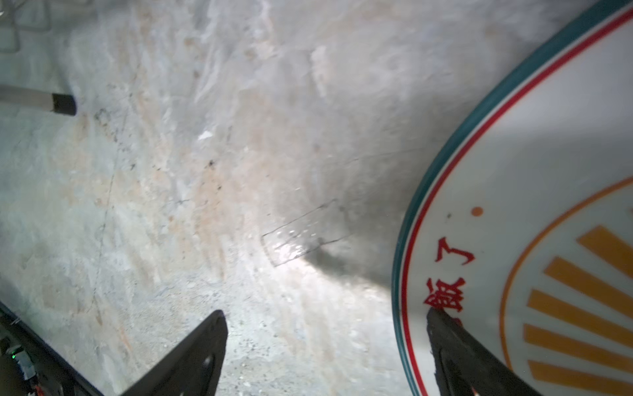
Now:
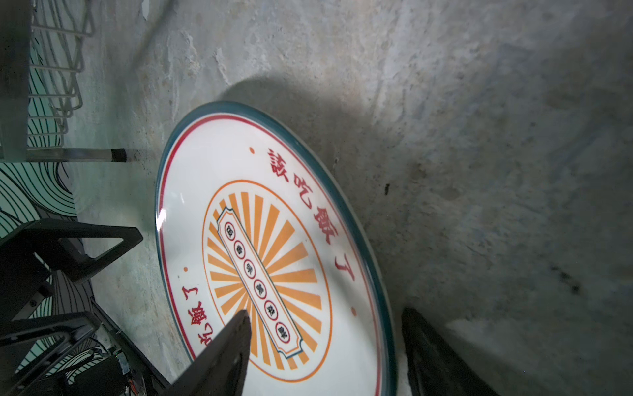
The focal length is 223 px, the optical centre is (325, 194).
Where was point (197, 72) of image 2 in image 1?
[266, 58]
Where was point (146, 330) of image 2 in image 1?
[73, 332]
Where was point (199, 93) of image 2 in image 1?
[263, 89]
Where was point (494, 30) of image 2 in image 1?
out of view
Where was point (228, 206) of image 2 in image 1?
moved
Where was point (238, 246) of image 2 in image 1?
moved
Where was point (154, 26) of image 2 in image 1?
out of view
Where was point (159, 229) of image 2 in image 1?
moved
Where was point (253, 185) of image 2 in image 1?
moved
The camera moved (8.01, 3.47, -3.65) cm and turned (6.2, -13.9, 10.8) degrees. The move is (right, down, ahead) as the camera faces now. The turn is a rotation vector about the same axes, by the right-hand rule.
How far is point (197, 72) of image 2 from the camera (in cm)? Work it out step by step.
Match in image 1: (266, 58)
Lens distortion: small, but non-square pixels can throw off triangulation
Depth ≈ 15.9 cm
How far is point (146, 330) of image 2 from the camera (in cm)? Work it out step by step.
Match in image 1: (73, 332)
Lens distortion: small, but non-square pixels can throw off triangulation
Depth ≈ 33.2 cm
